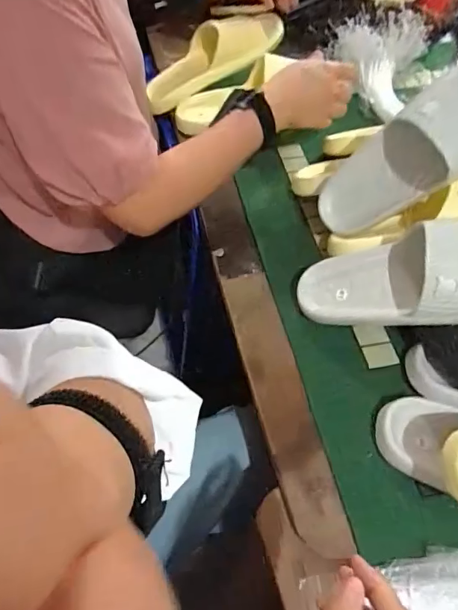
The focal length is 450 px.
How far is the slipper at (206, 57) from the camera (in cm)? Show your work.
Edges: (146, 91), (280, 18)
Real size parallel to the image plane ~ 24.5 cm
Apparent size = sqrt((280 - 146)**2 + (91 - 18)**2) = 153 px
Depth = focal length * real size / apparent size = 450 * 24.5 / 153 = 72.1 cm
